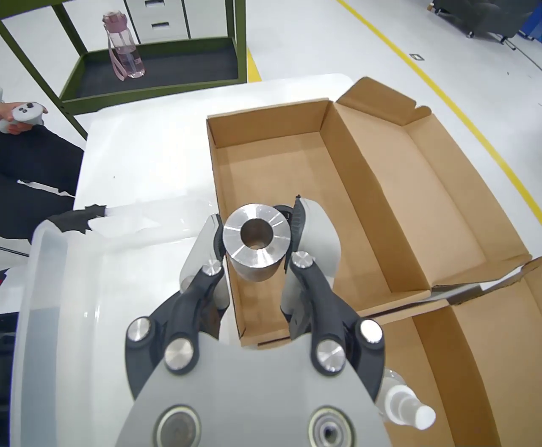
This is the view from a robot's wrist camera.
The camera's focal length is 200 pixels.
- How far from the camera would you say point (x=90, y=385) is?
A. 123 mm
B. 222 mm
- B
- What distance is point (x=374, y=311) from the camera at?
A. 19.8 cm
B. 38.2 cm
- A
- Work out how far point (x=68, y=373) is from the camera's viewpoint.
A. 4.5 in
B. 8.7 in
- B
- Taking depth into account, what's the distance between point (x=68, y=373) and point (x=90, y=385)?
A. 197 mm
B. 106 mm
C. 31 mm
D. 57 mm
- C
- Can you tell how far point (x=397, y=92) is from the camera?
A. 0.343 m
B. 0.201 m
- A
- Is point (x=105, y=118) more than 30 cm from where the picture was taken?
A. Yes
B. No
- A
